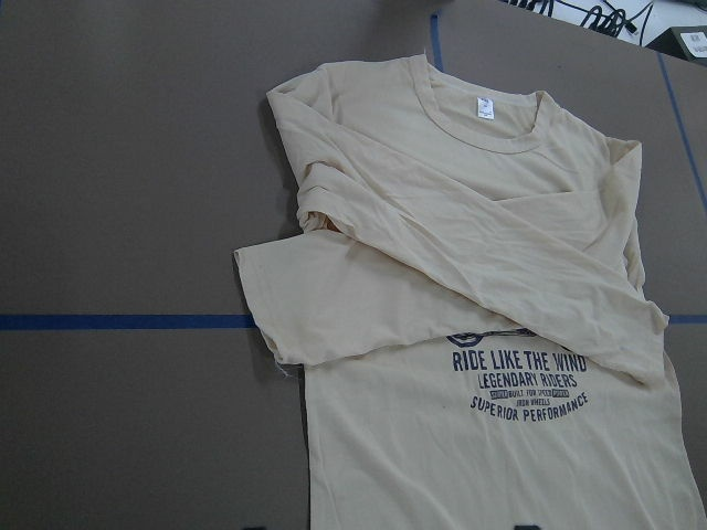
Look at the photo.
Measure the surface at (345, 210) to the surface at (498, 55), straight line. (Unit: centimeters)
31.6 centimeters
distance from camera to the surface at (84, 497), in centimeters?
Around 30.6 centimeters.
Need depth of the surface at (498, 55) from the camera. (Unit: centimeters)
About 59.6 centimeters.
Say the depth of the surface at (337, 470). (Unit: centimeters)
Around 37.0 centimeters.
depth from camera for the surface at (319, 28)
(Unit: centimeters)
Somewhere near 49.8 centimeters.
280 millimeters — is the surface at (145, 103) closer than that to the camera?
No
